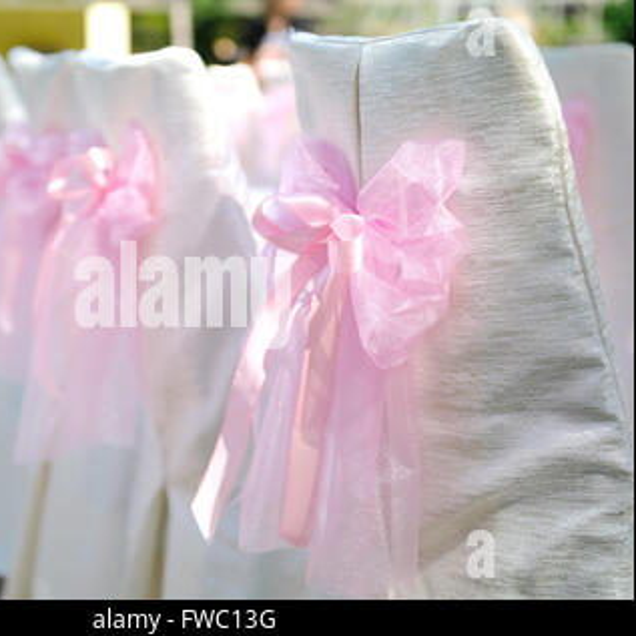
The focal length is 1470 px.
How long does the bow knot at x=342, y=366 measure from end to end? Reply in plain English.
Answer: It's 0.53 m long.
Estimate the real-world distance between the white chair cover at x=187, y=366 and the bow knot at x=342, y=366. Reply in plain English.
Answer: Close to 0.41 m.
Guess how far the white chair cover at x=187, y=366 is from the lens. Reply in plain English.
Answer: Close to 2.15 m.
